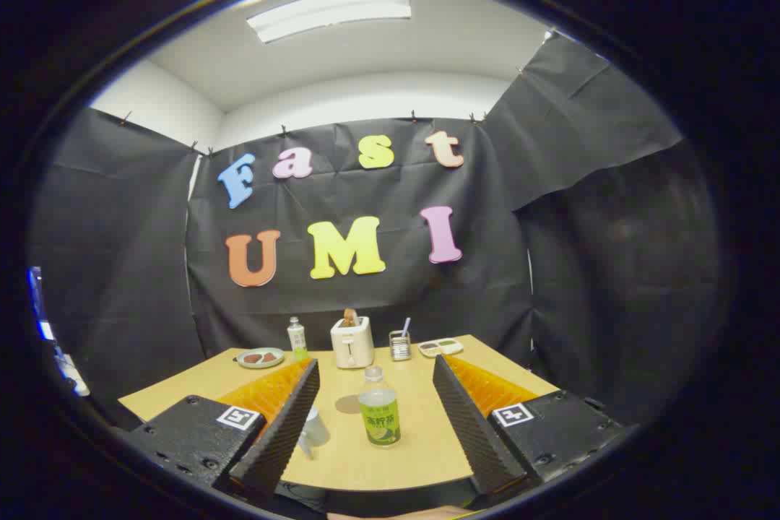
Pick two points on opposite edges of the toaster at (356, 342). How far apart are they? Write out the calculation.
Physical size ≈ 12.7 cm
Edge pixels: (332, 346), (372, 340)
Size in pixels = √((372 − 332)² + (346 − 340)²) = 40 px
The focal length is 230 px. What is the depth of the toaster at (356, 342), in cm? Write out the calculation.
Distance from the camera = focal length × physical size ÷ size in pixels = 230 × 12.7 ÷ 40 = 73.0 cm
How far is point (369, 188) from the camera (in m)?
1.084
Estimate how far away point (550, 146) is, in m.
0.659
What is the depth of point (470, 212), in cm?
106.0
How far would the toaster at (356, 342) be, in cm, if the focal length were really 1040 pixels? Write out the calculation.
Distance from the camera = focal length × physical size ÷ size in pixels = 1040 × 12.7 ÷ 40 = 330.2 cm
